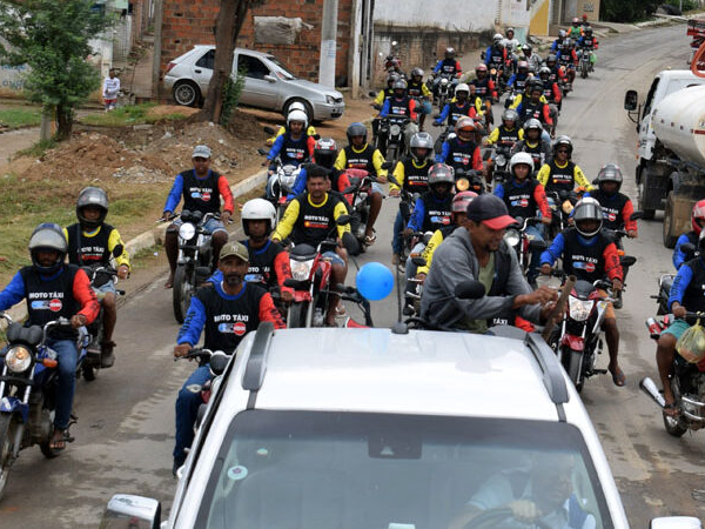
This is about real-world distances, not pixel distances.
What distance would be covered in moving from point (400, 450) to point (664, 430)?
6.47m

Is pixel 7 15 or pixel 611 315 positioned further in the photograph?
pixel 7 15

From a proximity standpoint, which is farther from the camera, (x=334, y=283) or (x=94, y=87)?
(x=94, y=87)

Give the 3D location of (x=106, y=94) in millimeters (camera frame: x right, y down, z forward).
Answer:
(-6633, -4575, 32625)

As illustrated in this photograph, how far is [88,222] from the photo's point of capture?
34.5 ft

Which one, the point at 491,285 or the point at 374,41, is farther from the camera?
the point at 374,41

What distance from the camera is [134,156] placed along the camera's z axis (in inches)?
888

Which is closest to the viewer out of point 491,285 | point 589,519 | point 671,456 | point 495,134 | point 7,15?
point 589,519

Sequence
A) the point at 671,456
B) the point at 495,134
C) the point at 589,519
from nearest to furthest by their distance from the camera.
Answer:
the point at 589,519 → the point at 671,456 → the point at 495,134

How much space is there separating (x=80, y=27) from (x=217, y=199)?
11289mm

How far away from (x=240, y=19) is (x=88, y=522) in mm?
19600

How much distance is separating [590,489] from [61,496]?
4672 millimetres

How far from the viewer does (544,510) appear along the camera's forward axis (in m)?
4.13

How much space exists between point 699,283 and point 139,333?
5677mm

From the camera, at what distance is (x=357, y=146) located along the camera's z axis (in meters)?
16.7

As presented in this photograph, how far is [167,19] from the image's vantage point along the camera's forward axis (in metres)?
33.8

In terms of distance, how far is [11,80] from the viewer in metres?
36.8

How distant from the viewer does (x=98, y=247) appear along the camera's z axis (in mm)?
10576

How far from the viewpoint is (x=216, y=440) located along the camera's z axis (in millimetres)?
4129

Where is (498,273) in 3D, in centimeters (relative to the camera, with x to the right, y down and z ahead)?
(92, 6, 757)

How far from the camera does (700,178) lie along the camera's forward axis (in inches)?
770

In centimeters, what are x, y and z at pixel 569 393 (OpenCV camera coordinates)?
(79, 47, 437)

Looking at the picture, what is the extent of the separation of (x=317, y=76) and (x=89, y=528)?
28.6m
